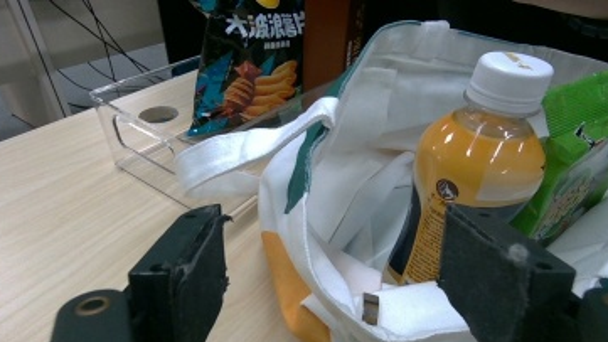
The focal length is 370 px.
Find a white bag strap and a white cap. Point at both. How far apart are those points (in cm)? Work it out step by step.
White bag strap: pixel (209, 162), depth ≈ 20.3 cm
White cap: pixel (509, 83), depth ≈ 14.8 cm
Offset across the image ≈ 13.9 cm
Depth offset = 20.3 - 14.8 = 5.5 cm
Distance = √(offset across the image² + depth offset²) = √(13.9² + 5.5²) = 14.9 cm
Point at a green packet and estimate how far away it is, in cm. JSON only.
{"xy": [598, 106], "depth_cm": 18.0}
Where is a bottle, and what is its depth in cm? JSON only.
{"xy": [479, 159], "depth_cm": 16.3}
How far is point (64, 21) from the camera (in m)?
1.349
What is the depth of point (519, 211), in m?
0.175
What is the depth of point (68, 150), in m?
0.393
